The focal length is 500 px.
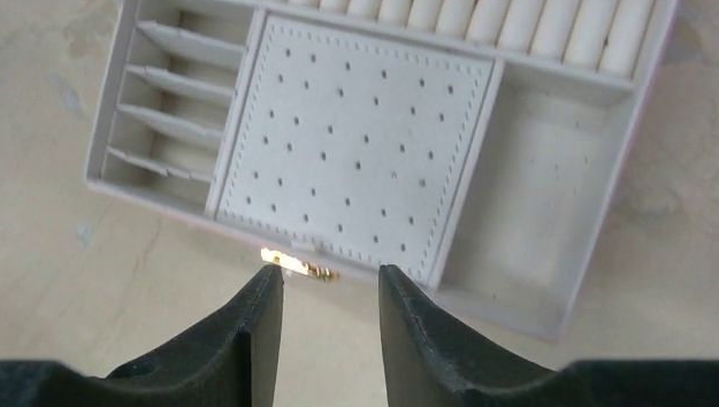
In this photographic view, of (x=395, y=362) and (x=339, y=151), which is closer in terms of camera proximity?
(x=395, y=362)

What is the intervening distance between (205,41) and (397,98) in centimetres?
9.2

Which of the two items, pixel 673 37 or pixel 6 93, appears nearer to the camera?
pixel 673 37

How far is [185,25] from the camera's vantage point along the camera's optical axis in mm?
253

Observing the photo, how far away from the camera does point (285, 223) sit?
8.76 inches

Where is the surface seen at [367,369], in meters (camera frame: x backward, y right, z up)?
(-0.293, 0.004, -0.099)

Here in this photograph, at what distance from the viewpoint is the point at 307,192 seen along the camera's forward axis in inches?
8.70

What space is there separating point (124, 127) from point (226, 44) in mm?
67

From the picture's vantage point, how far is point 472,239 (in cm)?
23.8

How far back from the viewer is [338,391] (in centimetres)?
29.7

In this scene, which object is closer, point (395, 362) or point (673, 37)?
point (395, 362)

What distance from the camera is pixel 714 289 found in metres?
0.258

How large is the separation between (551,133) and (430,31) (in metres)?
0.072

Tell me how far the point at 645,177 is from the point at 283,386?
0.236m

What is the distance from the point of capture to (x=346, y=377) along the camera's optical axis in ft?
0.971

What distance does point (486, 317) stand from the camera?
7.88 inches

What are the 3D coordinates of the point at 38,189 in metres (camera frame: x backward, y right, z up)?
(-0.338, -0.225, 0.010)

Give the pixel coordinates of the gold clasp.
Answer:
(298,263)
